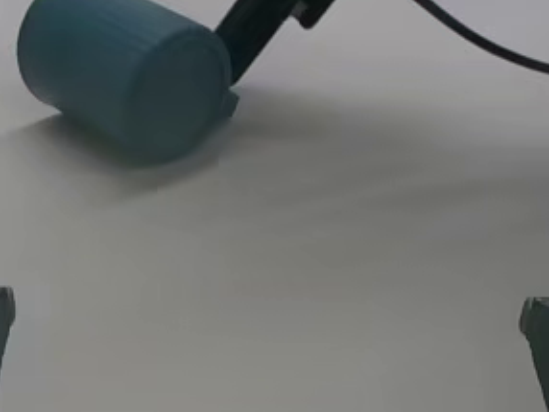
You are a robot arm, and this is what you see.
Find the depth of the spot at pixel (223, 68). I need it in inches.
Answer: About 15.1 inches.
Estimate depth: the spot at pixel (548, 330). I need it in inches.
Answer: About 3.8 inches.
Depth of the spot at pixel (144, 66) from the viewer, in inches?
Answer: About 13.8 inches.
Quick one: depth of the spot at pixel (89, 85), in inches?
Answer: About 14.5 inches.
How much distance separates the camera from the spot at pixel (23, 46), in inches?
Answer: About 15.4 inches.
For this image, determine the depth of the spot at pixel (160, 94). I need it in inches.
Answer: About 14.3 inches.
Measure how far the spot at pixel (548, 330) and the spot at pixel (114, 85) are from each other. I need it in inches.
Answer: About 11.5 inches.
